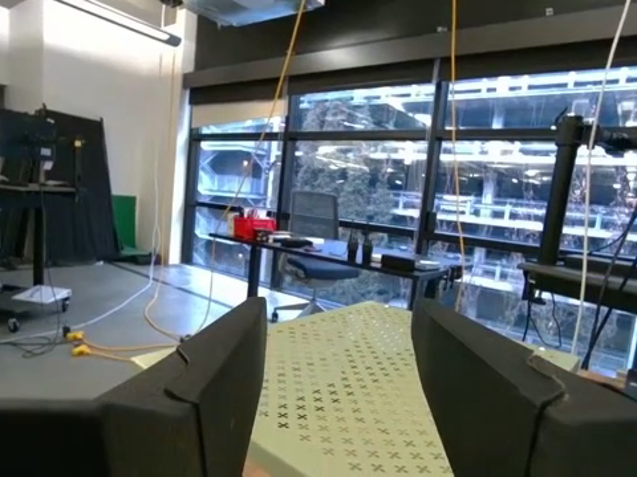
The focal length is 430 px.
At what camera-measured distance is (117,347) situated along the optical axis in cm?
266.2

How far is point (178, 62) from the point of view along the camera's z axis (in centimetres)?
479.7

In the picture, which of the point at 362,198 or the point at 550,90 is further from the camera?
the point at 362,198

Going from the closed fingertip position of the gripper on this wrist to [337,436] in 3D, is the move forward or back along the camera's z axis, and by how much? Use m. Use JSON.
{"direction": "forward", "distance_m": 0.127}

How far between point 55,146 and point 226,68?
210.7 centimetres

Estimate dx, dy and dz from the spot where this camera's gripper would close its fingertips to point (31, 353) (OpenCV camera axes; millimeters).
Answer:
(-1716, 663, 2341)

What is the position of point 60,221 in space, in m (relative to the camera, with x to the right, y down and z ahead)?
(-2.659, -0.171, 4.277)

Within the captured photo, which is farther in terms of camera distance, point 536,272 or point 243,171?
point 243,171

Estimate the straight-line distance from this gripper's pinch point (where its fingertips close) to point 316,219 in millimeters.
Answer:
3473

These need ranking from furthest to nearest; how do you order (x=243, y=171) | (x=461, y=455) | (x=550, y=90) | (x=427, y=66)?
(x=243, y=171) > (x=427, y=66) > (x=550, y=90) > (x=461, y=455)

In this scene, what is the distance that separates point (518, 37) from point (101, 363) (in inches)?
133.39

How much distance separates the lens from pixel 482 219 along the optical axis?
3.361m

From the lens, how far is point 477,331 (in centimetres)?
8.5

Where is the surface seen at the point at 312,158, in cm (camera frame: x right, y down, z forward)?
(-6.4, -78.0, 419.1)

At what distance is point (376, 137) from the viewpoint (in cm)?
378.9

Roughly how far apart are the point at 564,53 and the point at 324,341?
3295 mm

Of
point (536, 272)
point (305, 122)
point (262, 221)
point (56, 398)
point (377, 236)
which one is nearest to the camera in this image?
point (536, 272)

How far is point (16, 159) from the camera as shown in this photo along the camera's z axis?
273.6cm

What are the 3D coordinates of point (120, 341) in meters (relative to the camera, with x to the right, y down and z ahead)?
(-1.312, 0.679, 2.762)

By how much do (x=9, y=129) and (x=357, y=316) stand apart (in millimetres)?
3046

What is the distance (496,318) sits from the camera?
3.285 metres

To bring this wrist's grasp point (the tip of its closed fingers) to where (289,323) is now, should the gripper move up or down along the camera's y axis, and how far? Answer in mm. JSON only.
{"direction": "down", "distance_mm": 65}

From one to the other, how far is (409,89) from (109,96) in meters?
3.188

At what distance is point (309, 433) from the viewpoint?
0.237 m

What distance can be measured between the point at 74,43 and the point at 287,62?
7.452 feet

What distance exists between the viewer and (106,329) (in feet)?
9.658

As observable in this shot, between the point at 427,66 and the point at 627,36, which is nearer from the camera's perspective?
the point at 627,36
